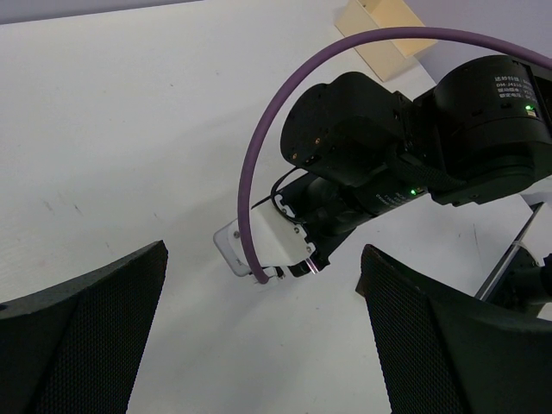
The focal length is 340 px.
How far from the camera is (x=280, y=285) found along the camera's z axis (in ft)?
1.481

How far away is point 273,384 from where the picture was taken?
1.316 feet

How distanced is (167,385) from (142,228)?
0.582ft

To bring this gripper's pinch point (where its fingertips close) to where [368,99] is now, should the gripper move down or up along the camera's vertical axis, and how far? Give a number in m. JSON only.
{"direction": "up", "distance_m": 0.083}

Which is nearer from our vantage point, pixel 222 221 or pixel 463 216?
pixel 222 221

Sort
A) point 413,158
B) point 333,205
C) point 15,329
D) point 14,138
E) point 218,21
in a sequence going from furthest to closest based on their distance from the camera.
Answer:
point 218,21 → point 14,138 → point 333,205 → point 413,158 → point 15,329

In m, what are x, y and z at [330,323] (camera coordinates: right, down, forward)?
(0.077, 0.156, 0.461)

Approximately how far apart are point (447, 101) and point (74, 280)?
0.738 ft

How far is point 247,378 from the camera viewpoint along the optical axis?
392mm

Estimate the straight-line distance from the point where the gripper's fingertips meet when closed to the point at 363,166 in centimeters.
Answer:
11.2

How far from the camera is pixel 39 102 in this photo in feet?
1.346

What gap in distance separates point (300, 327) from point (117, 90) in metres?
0.403

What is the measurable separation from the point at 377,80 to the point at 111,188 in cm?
56.9

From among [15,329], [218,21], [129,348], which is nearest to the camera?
[15,329]

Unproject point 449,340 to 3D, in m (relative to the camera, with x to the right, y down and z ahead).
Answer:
(0.038, 0.028, 0.073)

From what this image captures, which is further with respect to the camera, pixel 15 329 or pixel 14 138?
pixel 14 138

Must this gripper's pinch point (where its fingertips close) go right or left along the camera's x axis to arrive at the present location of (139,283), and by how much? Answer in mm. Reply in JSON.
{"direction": "left", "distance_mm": 43}

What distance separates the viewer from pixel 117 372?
0.346ft

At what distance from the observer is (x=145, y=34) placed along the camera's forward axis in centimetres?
51.2

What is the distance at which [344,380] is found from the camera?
17.28 inches

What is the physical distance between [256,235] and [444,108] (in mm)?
157

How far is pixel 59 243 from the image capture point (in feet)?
1.193

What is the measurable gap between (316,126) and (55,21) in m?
0.458

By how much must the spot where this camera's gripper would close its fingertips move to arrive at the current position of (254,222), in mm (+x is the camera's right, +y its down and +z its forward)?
(-10, -7, 114)

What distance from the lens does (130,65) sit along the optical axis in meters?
0.481

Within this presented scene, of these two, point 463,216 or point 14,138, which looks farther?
point 463,216

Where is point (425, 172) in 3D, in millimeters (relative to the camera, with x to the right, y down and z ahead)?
(95, -23, 212)
